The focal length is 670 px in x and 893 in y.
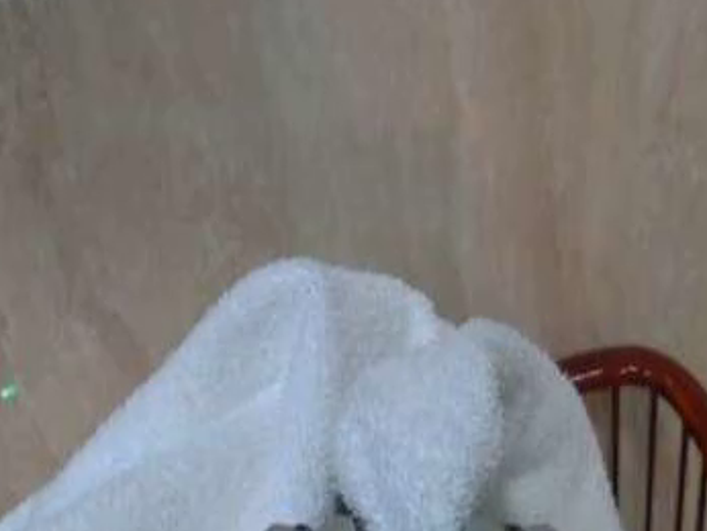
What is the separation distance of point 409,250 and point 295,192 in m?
0.060

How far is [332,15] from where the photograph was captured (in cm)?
27.0

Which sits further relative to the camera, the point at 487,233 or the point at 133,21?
the point at 487,233

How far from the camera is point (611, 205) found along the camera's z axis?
0.327 meters

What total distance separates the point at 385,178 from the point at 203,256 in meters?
0.088

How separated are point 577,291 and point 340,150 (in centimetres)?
14.2

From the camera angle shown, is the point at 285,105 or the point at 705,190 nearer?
the point at 285,105

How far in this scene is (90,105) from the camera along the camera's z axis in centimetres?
26.8

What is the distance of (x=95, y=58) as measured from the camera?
0.859ft

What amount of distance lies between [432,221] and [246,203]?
88 millimetres

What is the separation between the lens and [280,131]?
0.285 metres

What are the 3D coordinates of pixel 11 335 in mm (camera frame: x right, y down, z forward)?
(-158, 24, 302)

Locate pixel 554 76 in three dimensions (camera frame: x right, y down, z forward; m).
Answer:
(0.091, -0.064, 0.296)

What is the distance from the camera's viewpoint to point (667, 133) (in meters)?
0.316

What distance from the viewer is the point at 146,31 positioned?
26.1 cm

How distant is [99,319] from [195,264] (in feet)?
0.163

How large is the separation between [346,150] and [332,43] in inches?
1.43

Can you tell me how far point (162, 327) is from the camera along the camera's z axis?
1.024 feet

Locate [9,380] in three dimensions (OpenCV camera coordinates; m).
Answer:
(-0.163, 0.041, 0.310)

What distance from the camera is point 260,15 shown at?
0.871 feet
